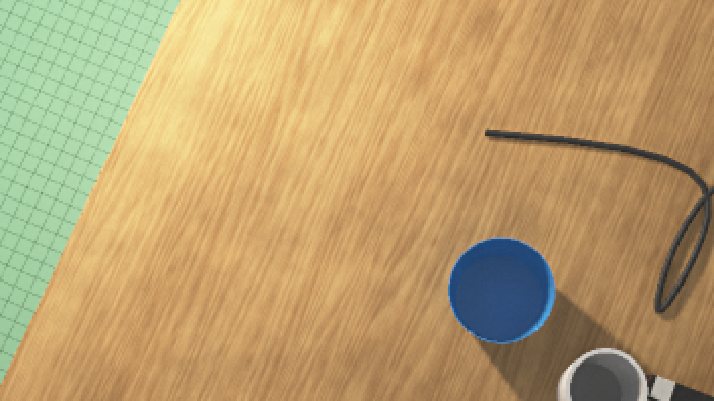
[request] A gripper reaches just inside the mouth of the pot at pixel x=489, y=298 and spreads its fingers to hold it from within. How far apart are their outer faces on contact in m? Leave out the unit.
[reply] 0.099
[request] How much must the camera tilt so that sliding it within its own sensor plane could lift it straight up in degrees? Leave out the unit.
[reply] 78
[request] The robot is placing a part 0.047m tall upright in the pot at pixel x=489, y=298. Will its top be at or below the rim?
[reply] Yep.
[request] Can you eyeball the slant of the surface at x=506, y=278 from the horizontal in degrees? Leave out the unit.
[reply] 0
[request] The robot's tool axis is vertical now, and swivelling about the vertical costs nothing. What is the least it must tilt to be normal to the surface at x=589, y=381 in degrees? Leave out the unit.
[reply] 0
